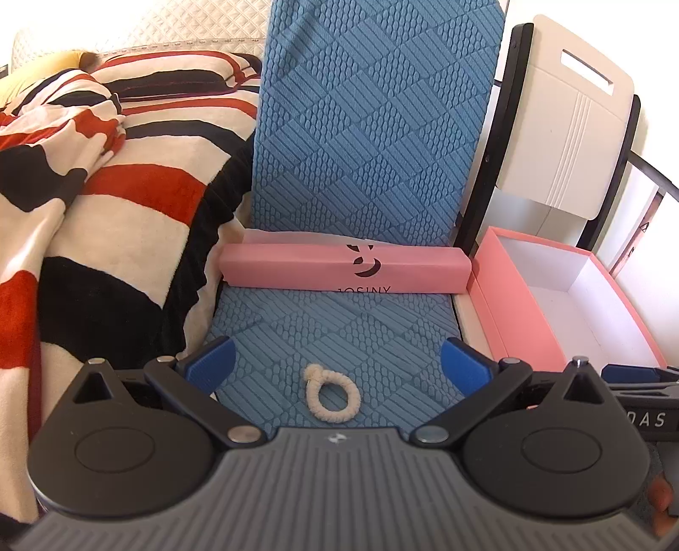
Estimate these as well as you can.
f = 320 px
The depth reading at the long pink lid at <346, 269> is 50.4 centimeters.
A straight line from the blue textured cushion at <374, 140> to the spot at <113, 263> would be 41.5 centimeters long.
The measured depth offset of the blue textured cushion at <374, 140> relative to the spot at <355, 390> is 10.2 centimeters.
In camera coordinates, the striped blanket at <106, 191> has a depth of 32.0 centimeters.
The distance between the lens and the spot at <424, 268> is 52.3 centimeters.
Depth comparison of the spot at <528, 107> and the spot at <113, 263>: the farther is the spot at <528, 107>.
